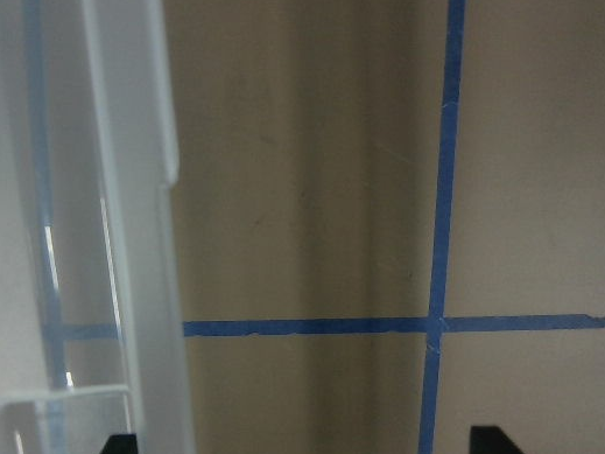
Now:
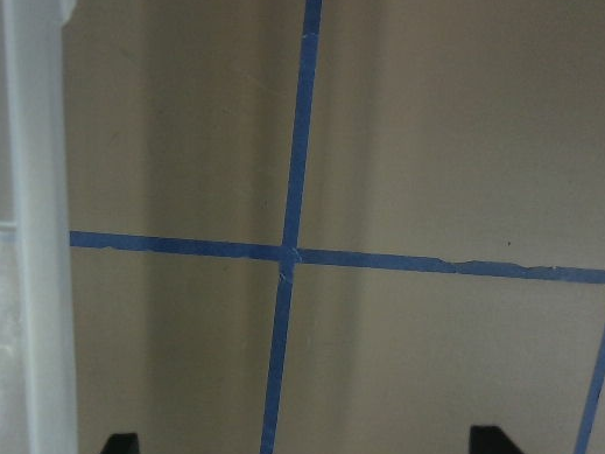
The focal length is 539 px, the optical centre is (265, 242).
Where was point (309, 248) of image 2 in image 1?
[456, 316]
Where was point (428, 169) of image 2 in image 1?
[572, 226]
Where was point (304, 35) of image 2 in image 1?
[444, 105]
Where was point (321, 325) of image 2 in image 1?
[470, 392]
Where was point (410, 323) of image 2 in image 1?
[560, 382]
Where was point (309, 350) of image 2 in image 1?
[459, 419]
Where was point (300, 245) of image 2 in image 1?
[446, 314]
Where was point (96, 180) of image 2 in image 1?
[240, 268]
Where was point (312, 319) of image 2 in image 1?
[462, 387]
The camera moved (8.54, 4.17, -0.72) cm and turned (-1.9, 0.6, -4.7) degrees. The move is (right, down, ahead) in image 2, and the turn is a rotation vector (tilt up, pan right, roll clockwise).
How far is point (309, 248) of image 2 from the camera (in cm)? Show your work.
In image 1: (456, 316)
Lens distortion: small
Without the rotation = (456, 316) rotated by (1.9, -0.6, 4.7) degrees = (443, 313)
Disparity in x = 443 - 309 = 134 px
Pixels from centre = 443 - 265 = 178 px
Depth = (focal length * move right - pixels from centre * move ahead) / disparity = (539 * 8.54 - 178 * (-0.72)) / 134 = (4603.06 - (-128.16)) / 134 = 4731.22 / 134 = 35.3 cm
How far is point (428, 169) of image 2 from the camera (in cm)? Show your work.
In image 1: (572, 226)
Lens distortion: small
Without the rotation = (572, 226) rotated by (1.9, -0.6, 4.7) degrees = (566, 233)
Disparity in x = 566 - 428 = 138 px
Pixels from centre = 566 - 265 = 301 px
Depth = (focal length * move right - pixels from centre * move ahead) / disparity = (539 * 8.54 - 301 * (-0.72)) / 138 = (4603.06 - (-216.72)) / 138 = 4819.78 / 138 = 34.9 cm
